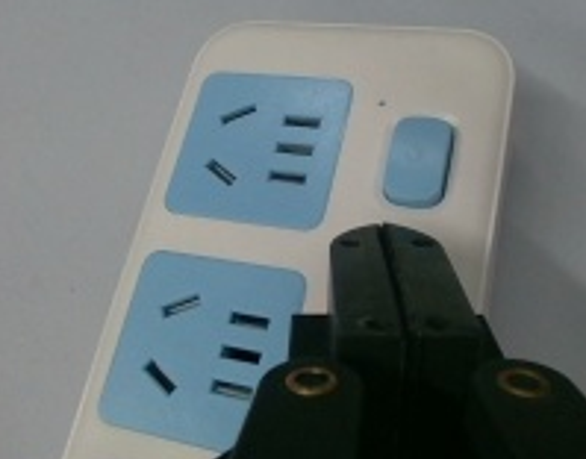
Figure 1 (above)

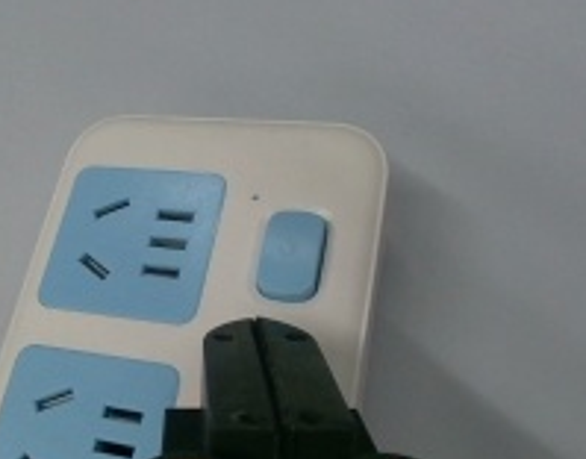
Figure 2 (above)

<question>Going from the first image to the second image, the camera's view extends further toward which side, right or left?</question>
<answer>right</answer>
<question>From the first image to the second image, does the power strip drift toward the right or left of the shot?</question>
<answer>left</answer>
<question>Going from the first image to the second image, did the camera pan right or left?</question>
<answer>right</answer>
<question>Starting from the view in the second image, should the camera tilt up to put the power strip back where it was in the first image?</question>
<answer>no</answer>
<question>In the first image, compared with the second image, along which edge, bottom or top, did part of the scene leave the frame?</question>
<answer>top</answer>
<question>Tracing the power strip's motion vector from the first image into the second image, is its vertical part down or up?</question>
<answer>down</answer>
